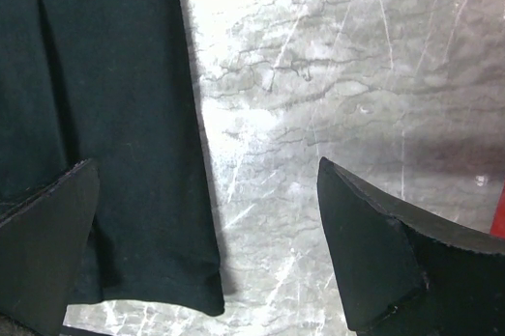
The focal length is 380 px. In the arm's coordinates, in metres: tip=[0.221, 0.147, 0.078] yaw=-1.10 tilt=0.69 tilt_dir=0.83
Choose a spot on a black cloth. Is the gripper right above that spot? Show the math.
Black cloth: at (44, 54)
Spot straight below the gripper: (246, 127)
Offset right in the image ~ -0.125 m
Offset up in the image ~ 0.039 m
Image right, in the arm's axes = (cos(yaw), sin(yaw)) = (cos(-1.10), sin(-1.10)) = (0.454, -0.891)
Image up, in the arm's axes = (-sin(yaw), cos(yaw)) = (0.891, 0.454)
Move = offset right * image right + offset up * image up = -0.125 * (0.454, -0.891) + 0.039 * (0.891, 0.454) = (-0.022, 0.129) m
New position = tip + move = (0.221, 0.147) + (-0.022, 0.129) = (0.199, 0.276) m
Distance to move = sqrt((-0.022)**2 + 0.129**2) = 0.131 m
Lined up (within 0.02 m)? 0.131 >= 0.02, so no
